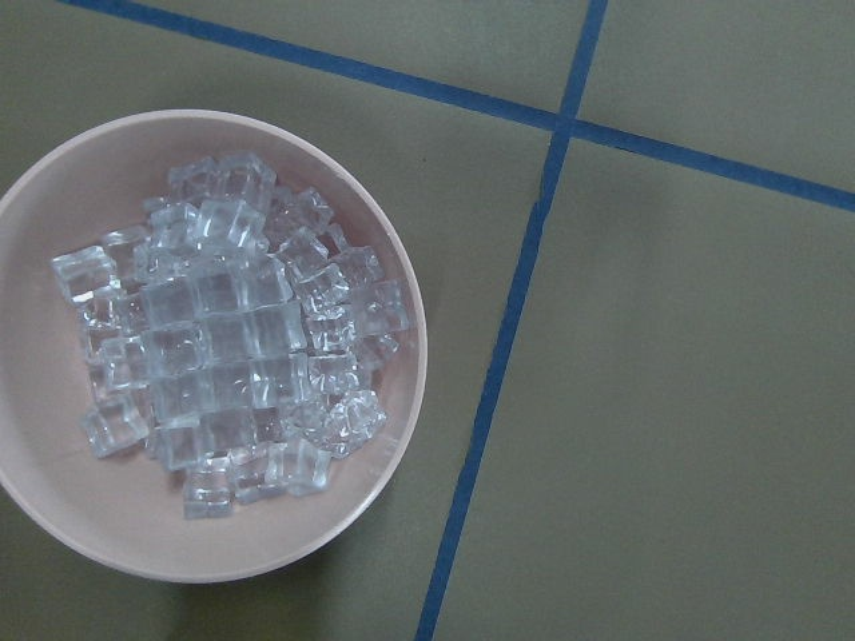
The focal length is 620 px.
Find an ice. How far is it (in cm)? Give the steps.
Position in the image: (87, 270)
Edge pixels: (78, 251), (93, 291)
Size in pixels = sqrt((93 - 78)^2 + (291 - 251)^2) = 43 px
Physical size ≈ 2.1 cm
Distance from the camera = focal length * physical size / size in pixels = 620 * 2.1 / 43 = 30.3 cm
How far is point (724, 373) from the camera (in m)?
0.35
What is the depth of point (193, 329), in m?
0.30
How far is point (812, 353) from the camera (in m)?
0.35
